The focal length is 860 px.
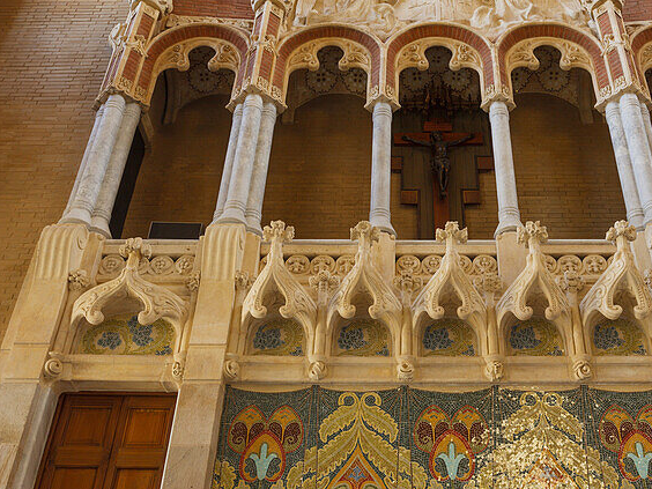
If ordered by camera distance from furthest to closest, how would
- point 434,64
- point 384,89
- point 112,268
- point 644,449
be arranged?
1. point 434,64
2. point 384,89
3. point 112,268
4. point 644,449

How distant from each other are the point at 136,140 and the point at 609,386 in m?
5.83

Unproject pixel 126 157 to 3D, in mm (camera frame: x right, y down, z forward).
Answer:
(-1919, -847, 8672)

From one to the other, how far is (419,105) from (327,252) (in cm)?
384

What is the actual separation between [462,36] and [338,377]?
14.6 feet

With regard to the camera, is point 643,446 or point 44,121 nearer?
point 643,446

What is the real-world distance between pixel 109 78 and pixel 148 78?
41 centimetres

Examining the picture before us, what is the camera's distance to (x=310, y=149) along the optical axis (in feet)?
34.0

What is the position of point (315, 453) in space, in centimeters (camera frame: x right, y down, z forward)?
(-7, 158, 655)

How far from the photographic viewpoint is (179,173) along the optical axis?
1016cm

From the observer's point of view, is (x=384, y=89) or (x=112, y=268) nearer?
(x=112, y=268)

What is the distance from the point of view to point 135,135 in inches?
384

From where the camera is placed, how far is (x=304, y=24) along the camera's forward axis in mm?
9575

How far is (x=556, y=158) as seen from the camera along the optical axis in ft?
32.9

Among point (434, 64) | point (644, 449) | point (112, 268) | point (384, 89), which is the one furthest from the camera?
point (434, 64)

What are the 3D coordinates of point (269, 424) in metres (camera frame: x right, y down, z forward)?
(-0.42, 1.39, 6.73)

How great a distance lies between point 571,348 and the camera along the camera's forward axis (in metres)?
6.74

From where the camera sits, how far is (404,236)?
9682 mm

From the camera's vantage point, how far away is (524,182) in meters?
9.84

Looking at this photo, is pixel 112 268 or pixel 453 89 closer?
pixel 112 268

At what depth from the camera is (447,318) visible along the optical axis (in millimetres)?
7093

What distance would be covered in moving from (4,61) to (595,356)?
23.1ft

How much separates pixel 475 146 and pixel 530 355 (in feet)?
13.5
